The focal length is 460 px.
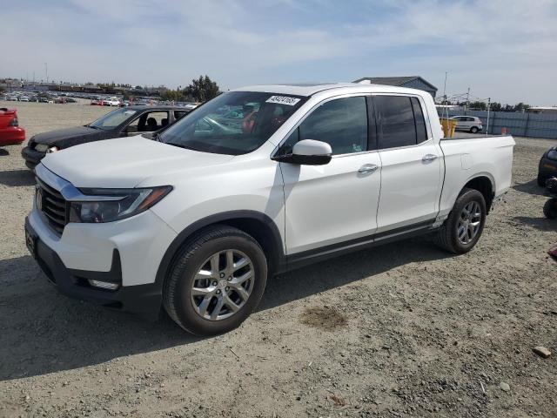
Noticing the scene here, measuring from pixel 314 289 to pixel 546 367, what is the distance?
1.99 m

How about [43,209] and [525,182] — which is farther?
[525,182]

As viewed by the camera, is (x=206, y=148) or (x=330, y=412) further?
(x=206, y=148)

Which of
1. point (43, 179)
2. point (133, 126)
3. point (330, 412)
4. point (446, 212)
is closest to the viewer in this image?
point (330, 412)

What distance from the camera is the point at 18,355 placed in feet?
10.5

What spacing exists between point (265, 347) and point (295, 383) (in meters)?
0.48

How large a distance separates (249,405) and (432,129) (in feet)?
11.2

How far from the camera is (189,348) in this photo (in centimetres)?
340

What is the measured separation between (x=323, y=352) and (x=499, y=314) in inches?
70.3

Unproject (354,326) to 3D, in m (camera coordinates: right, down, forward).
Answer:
(0.63, 0.97, 3.80)

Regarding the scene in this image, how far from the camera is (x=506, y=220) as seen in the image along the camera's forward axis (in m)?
7.23

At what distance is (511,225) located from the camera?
6.93 metres

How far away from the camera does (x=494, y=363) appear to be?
3369 millimetres

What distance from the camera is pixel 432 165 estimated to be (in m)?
4.75

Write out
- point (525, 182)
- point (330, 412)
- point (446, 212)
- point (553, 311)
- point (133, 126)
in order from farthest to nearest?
point (525, 182)
point (133, 126)
point (446, 212)
point (553, 311)
point (330, 412)

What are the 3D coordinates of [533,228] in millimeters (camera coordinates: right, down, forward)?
(3765, 290, 6816)

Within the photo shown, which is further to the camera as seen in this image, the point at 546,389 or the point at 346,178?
the point at 346,178

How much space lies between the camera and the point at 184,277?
321cm

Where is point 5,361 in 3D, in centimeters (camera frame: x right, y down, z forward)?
(-184, 103, 312)

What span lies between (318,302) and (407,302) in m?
0.83

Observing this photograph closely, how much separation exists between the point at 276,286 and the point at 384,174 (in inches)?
58.9

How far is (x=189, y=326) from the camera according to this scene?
11.1ft

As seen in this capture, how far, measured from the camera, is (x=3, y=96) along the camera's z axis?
257ft
